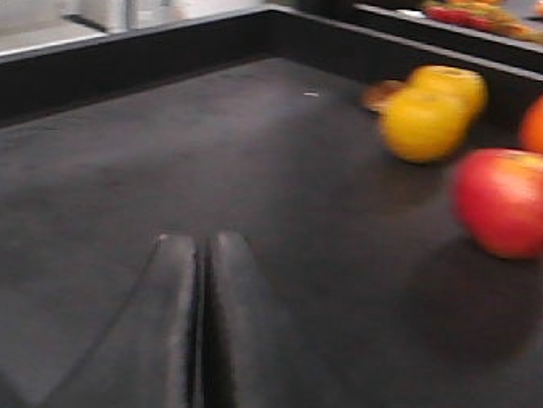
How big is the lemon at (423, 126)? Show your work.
True span ≈ 9.1 cm
Edges: (380, 119), (465, 133)
Span in pixels = √((465 − 380)² + (133 − 119)²) = 86 px
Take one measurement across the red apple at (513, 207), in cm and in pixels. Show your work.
True span ≈ 9.0 cm
Edges: (503, 255), (526, 152)
Span in pixels = √((526 − 503)² + (255 − 152)²) = 106 px
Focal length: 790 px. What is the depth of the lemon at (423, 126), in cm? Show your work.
Depth = focal length × true span ÷ span in pixels = 790 × 9.1 ÷ 86 = 83.6 cm
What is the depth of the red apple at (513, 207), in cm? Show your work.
Depth = focal length × true span ÷ span in pixels = 790 × 9.0 ÷ 106 = 67.1 cm
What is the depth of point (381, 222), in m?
0.727
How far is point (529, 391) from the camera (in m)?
0.526
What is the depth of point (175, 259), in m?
0.107
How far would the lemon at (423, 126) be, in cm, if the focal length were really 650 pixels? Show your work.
Depth = focal length × true span ÷ span in pixels = 650 × 9.1 ÷ 86 = 68.8 cm
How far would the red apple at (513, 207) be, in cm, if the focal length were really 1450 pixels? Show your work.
Depth = focal length × true span ÷ span in pixels = 1450 × 9.0 ÷ 106 = 123.1 cm
